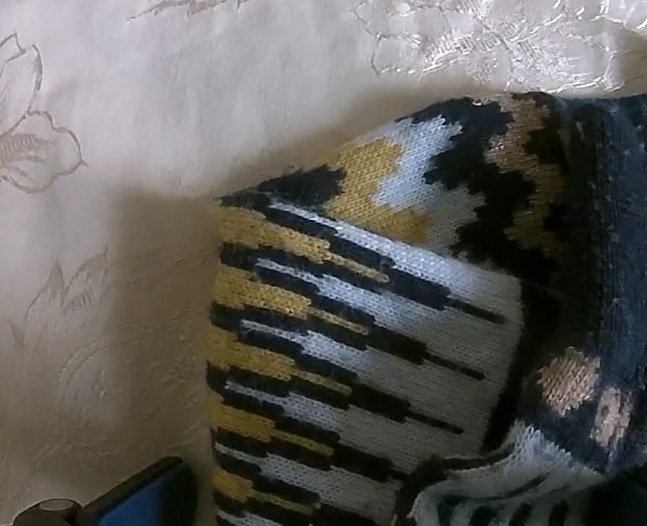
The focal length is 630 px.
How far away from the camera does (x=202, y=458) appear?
0.402ft

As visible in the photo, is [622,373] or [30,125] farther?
[30,125]

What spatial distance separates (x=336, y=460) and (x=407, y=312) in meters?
0.03

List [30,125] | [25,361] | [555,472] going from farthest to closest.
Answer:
[30,125] > [25,361] > [555,472]

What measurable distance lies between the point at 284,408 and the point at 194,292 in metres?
0.03

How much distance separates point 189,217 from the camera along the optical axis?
139 millimetres

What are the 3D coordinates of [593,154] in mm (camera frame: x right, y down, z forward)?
(57, -24, 123)

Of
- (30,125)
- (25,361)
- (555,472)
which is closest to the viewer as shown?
(555,472)

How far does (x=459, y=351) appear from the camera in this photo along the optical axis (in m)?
0.12

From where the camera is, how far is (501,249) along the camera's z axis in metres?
0.13

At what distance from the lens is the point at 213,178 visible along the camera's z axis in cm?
14.3

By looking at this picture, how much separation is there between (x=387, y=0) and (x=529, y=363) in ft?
0.36

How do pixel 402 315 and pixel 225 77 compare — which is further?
pixel 225 77

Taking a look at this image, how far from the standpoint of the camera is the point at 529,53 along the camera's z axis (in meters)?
0.16

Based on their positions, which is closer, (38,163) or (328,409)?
(328,409)

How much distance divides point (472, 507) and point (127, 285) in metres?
0.09

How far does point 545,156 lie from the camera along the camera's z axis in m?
0.13

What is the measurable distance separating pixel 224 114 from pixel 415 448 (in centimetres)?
9.1

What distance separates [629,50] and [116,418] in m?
0.17

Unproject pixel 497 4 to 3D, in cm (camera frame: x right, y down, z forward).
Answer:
(4.9, -7.8, 17.0)

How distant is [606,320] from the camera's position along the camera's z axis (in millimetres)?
109

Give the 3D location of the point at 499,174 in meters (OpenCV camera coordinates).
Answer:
(0.037, -0.019, 0.130)

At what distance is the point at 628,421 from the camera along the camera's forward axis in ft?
0.35
